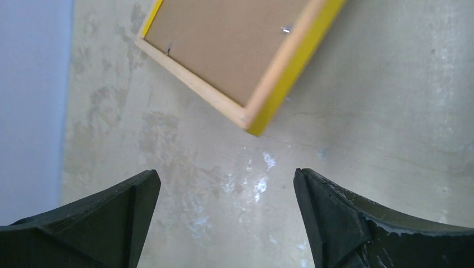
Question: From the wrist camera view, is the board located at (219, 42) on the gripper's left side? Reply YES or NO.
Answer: YES

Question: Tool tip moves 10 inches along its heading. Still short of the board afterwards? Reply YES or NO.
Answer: NO

